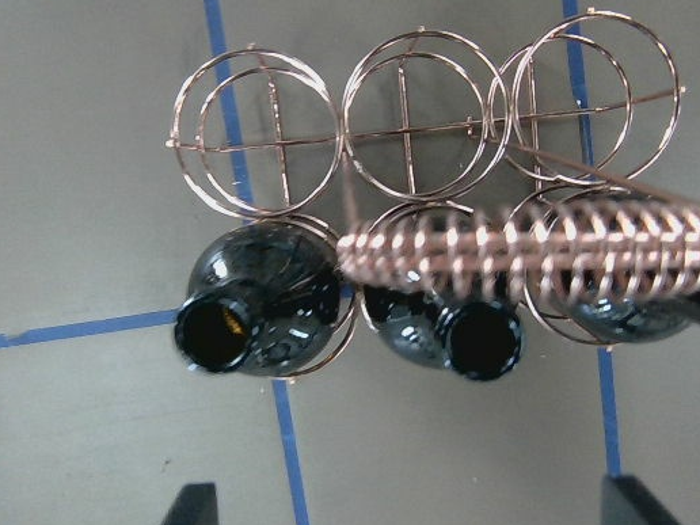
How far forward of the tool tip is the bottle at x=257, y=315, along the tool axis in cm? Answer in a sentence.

The remaining forward travel before the fingers are even with the bottle at x=257, y=315 is 3.5 cm.

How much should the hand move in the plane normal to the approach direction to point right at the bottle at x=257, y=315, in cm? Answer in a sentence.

The alignment correction needed for the bottle at x=257, y=315 in the gripper frame is 4.3 cm left and 3.9 cm up.

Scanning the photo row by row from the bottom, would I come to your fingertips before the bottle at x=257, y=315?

Yes.

